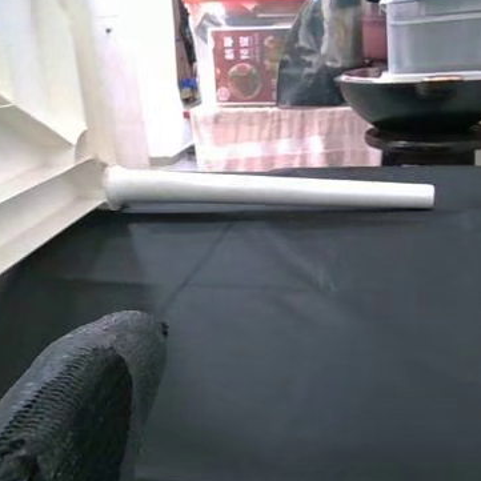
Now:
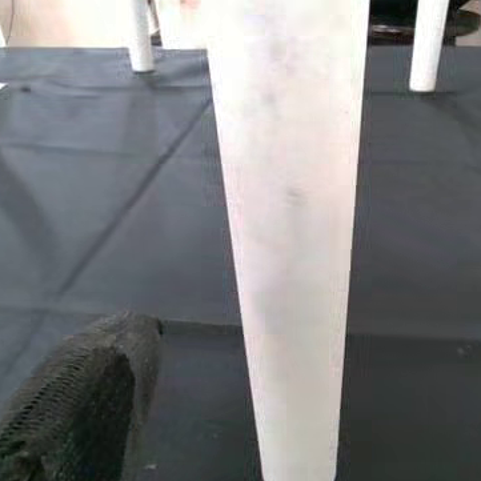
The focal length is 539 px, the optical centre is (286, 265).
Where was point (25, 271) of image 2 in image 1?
hidden
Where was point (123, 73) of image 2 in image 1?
hidden
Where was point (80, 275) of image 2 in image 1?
hidden
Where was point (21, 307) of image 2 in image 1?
out of view
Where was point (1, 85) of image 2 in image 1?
hidden
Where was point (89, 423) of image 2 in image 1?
on the gripper
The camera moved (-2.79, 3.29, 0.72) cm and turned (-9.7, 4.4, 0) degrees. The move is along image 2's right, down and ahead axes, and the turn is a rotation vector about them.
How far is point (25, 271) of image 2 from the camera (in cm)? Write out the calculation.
In image 1: hidden, so can't triangulate
Depth by eye ≈ 34.5 cm
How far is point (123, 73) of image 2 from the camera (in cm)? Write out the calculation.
In image 1: hidden, so can't triangulate
Depth by eye ≈ 69.3 cm
